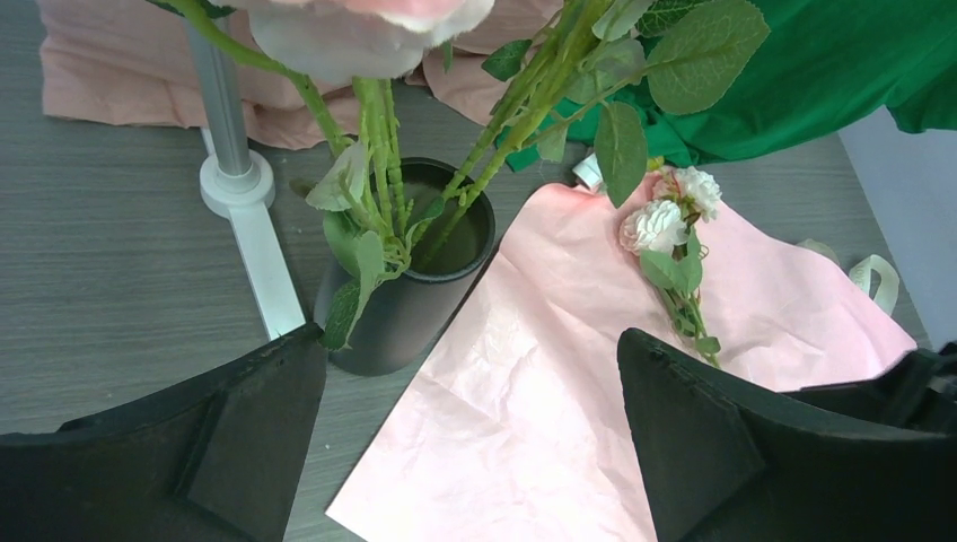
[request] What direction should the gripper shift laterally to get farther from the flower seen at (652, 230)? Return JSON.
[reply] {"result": "left"}
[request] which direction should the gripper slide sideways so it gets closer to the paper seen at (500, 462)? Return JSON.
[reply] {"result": "right"}
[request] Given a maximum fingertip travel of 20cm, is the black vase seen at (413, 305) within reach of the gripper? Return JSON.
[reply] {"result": true}
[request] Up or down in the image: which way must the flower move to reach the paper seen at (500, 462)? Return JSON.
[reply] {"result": "down"}
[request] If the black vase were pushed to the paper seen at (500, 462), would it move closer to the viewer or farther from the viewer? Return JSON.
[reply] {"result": "farther"}
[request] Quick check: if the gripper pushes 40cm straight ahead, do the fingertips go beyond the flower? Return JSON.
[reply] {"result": true}
